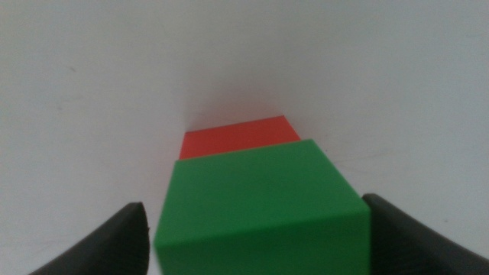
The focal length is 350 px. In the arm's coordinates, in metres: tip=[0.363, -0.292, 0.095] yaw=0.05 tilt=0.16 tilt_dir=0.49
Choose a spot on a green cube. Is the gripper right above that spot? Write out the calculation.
Green cube: pixel (265, 215)
Going straight down, the gripper lands at: (235, 165)
Offset right in the image ≈ -0.002 m
Offset up in the image ≈ 0.019 m, after correcting for the viewing angle (in raw pixels, the point is below the landing spot)
Image right, in the arm's axes = (cos(yaw), sin(yaw)) = (cos(0.05), sin(0.05)) = (0.999, 0.050)
Image up, in the arm's axes = (-sin(yaw), cos(yaw)) = (-0.050, 0.999)
Move = offset right × image right + offset up × image up = -0.002 × (0.999, 0.050) + 0.019 × (-0.050, 0.999) = (-0.003, 0.019) m
Goal = tip + move = (0.363, -0.292) + (-0.003, 0.019) = (0.360, -0.273) m
Distance to move = √((-0.003)² + 0.019²) = 0.019 m
Lined up (within 0.02 m)? 0.019 < 0.02, so yes
